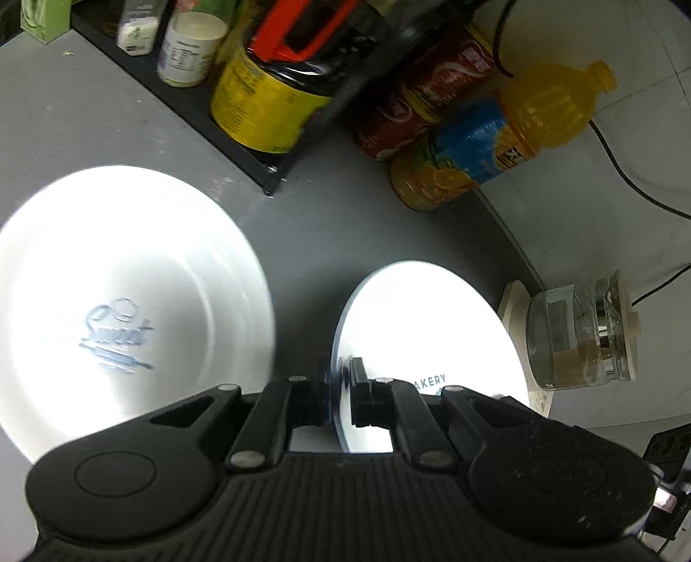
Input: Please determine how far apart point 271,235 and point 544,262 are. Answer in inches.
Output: 16.1 in
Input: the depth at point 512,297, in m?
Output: 0.426 m
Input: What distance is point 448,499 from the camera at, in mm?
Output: 46 mm
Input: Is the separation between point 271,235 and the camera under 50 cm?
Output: yep
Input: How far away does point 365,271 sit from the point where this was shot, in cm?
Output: 31.3 cm
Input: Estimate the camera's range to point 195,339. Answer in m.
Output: 0.198 m
